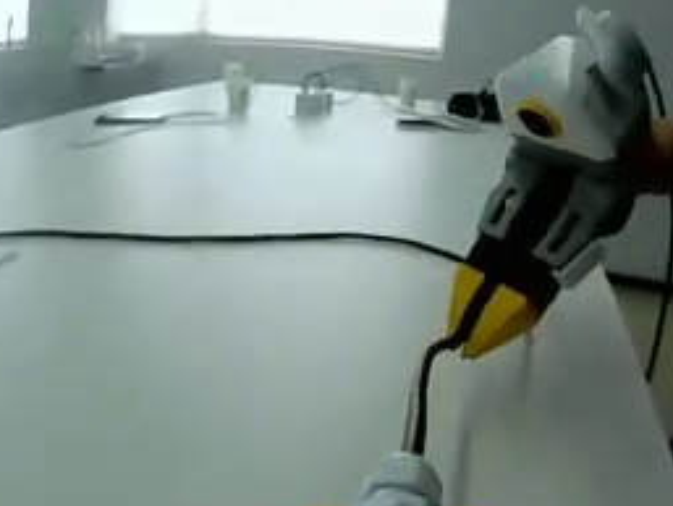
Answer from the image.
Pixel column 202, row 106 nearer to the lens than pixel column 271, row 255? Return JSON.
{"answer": false}
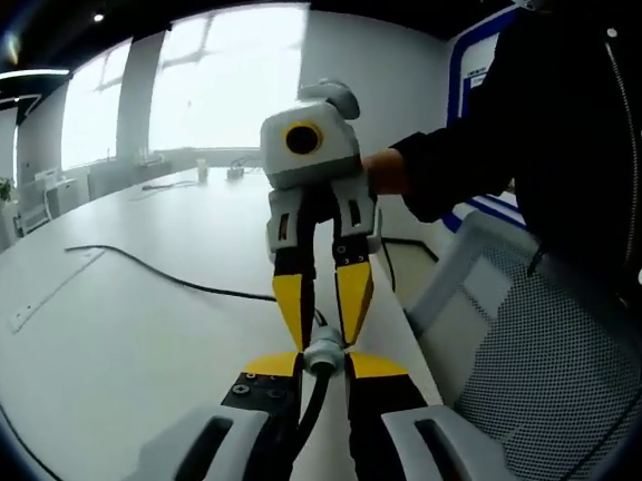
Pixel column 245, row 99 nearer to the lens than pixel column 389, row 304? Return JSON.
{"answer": false}
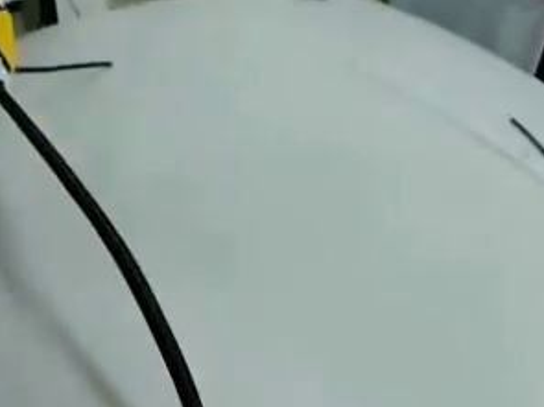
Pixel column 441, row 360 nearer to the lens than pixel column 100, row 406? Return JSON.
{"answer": false}
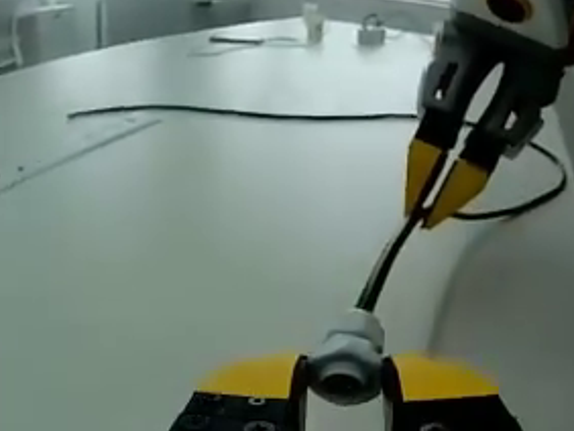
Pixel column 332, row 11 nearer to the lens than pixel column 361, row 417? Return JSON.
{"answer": false}
